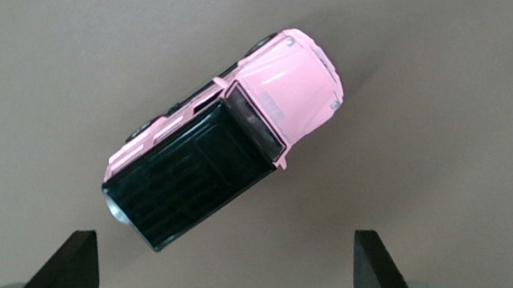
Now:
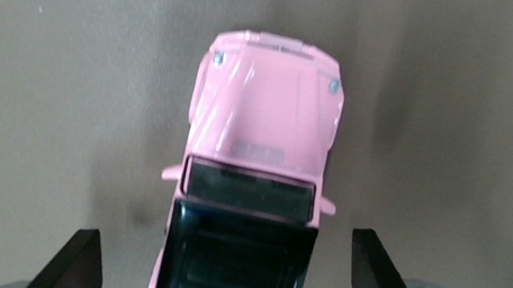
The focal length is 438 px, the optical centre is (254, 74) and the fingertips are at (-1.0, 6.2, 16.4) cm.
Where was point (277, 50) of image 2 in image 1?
[322, 62]
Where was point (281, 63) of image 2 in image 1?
[319, 72]
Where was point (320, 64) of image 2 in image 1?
[336, 88]
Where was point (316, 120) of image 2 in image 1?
[312, 116]
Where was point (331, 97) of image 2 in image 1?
[329, 109]
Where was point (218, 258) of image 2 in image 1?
[216, 144]
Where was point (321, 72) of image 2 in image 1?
[334, 92]
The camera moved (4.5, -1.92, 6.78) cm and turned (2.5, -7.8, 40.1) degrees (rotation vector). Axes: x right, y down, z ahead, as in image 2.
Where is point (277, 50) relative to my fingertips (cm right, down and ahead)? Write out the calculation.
Same point in image 1: (322, 62)
Lens distortion: small
With the camera's turn undone = (322, 62) rotated by (-2.5, 7.8, -40.1) degrees = (362, 17)
Shift in x = 362 - 277 = 85 px
Pixels from centre = 362 - 254 = 108 px
Depth = (focal length * move right - pixels from centre * move ahead) / shift = (438 * 4.5 - 108 * 6.78) / 85 = (1971 - 732.24) / 85 = 1238.76 / 85 = 14.6 cm
Right of the camera = (x - centre x) * depth / focal length = (277 - 254) * 14.6 / 438 = 0.8 cm
Down from the camera = (y - centre y) * depth / focal length = (50 - 74) * 14.6 / 438 = -0.8 cm
From the fingertips = (right, down, depth) - fingertips = (0.8, -0.8, 14.6) - (-1.0, 6.2, 16.4) = (1.8, -7.0, -1.8) cm
Between the fingers? no
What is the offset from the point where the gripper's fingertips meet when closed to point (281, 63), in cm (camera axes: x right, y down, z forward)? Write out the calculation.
Same point in image 1: (319, 72)
Lens distortion: small
With the camera's turn undone = (319, 72) rotated by (-2.5, 7.8, -40.1) degrees = (366, 27)
Shift in x = 366 - 281 = 85 px
Pixels from centre = 366 - 254 = 112 px
Depth = (focal length * move right - pixels from centre * move ahead) / shift = (438 * 4.5 - 112 * 6.78) / 85 = (1971 - 759.36) / 85 = 1211.64 / 85 = 14.3 cm
Right of the camera = (x - centre x) * depth / focal length = (281 - 254) * 14.3 / 438 = 0.9 cm
Down from the camera = (y - centre y) * depth / focal length = (63 - 74) * 14.3 / 438 = -0.4 cm
From the fingertips = (right, down, depth) - fingertips = (0.9, -0.4, 14.3) - (-1.0, 6.2, 16.4) = (1.9, -6.6, -2.1) cm
Between the fingers? no
